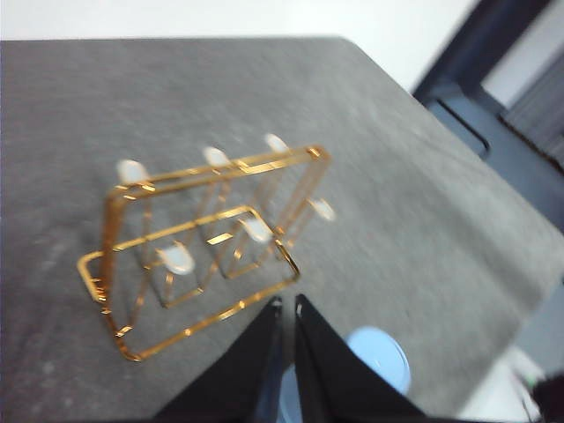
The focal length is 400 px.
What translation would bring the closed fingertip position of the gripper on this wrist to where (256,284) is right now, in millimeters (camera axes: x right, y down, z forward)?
(-42, 61, 377)

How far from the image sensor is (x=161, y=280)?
1.496 feet

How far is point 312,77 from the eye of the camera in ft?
2.963

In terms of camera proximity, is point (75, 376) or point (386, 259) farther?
point (386, 259)

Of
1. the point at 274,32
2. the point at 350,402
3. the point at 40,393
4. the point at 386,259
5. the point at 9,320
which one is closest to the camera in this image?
the point at 350,402

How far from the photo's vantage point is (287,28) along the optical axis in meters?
0.980

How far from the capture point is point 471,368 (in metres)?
0.542

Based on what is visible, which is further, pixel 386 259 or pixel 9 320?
pixel 386 259

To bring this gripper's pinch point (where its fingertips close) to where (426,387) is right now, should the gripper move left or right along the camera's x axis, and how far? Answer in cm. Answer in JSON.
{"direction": "right", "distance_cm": 16.9}

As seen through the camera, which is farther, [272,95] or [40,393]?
[272,95]

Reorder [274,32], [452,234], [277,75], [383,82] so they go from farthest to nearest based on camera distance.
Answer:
[383,82]
[274,32]
[277,75]
[452,234]

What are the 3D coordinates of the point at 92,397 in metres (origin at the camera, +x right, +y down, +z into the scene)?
(-0.176, 0.167, 0.361)

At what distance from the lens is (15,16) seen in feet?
1.921

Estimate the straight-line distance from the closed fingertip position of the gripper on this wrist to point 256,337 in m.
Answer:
0.030

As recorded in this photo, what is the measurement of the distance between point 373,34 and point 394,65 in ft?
0.820

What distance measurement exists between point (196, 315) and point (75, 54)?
48.7cm

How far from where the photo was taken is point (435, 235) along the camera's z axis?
701 millimetres

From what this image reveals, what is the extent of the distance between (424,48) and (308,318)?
160.5 centimetres

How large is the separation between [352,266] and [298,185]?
0.528 ft

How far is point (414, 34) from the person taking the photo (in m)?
1.370

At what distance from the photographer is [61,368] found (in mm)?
365

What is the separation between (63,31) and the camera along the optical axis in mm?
648

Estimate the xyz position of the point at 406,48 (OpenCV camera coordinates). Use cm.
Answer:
(41.3, -57.1, 140.8)

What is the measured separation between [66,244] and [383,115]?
2.332 ft

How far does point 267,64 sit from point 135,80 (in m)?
0.306

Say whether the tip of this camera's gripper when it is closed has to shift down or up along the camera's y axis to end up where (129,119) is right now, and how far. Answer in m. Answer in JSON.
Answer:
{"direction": "up", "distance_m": 0.168}

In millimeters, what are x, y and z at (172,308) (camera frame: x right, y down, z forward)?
(-128, 107, 440)
